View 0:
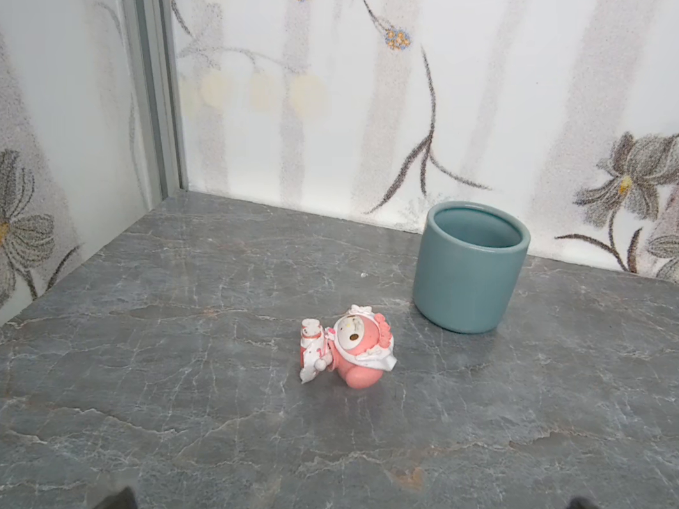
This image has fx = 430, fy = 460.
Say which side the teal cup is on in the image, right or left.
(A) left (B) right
B
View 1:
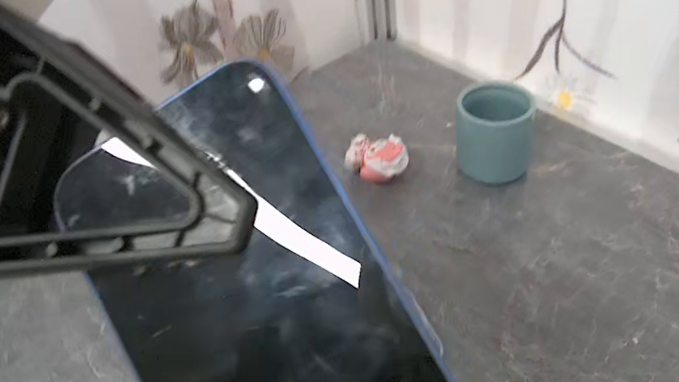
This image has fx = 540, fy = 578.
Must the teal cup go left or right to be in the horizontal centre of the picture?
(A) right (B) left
B
